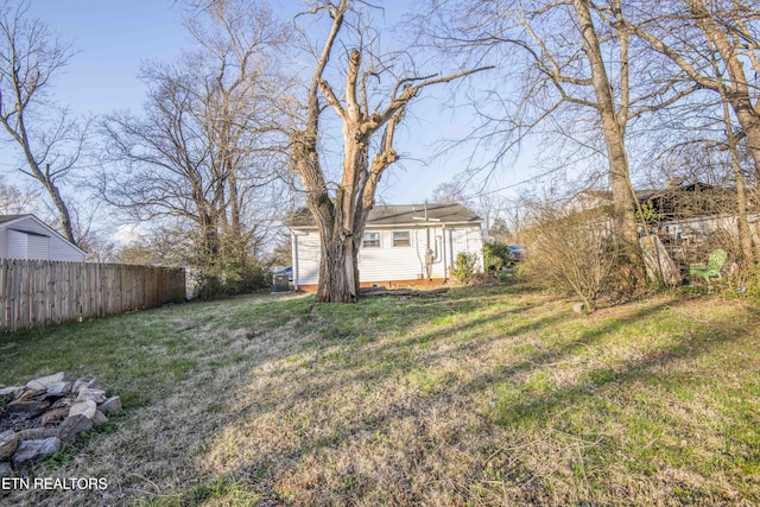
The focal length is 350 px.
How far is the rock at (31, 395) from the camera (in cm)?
305.5
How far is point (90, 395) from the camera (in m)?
2.924
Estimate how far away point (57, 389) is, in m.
3.136
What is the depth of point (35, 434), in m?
2.373
